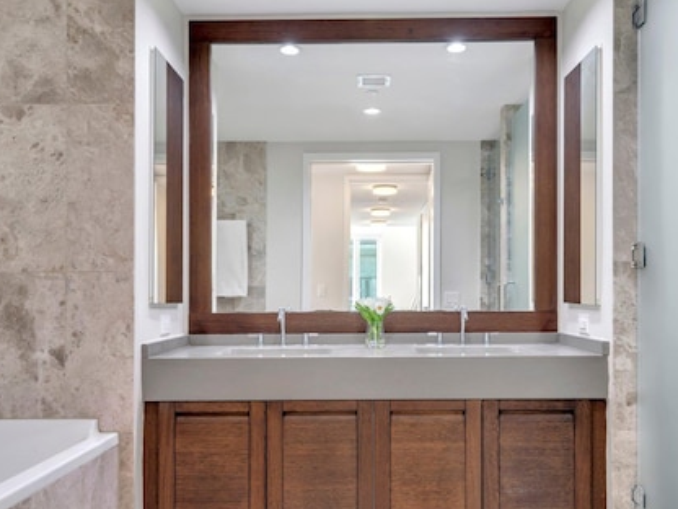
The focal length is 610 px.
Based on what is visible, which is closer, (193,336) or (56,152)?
(56,152)

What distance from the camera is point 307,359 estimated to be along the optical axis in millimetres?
2455

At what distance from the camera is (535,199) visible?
2969 mm

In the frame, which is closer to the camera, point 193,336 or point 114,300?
point 114,300

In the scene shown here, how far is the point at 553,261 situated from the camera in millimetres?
2920

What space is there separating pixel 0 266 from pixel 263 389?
1.11 metres

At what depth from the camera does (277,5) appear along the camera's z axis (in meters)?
2.93

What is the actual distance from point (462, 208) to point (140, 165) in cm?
152

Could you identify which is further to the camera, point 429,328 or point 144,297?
point 429,328

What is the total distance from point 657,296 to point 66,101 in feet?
7.59

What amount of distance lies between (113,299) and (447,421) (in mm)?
1388

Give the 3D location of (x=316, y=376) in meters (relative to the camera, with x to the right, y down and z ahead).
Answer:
(-0.09, 0.49, 2.44)

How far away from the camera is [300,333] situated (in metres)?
3.01

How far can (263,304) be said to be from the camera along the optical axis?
120 inches

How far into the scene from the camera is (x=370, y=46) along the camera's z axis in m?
3.04

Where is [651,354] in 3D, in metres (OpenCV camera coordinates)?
(1.14, 0.36, 2.15)

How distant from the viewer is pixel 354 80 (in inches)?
122

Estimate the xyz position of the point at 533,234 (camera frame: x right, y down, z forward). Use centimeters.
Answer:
(96, -10, 296)

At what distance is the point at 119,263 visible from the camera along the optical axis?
2.39 meters

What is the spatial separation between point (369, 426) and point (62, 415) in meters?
1.18

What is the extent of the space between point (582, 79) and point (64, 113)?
2.12 m
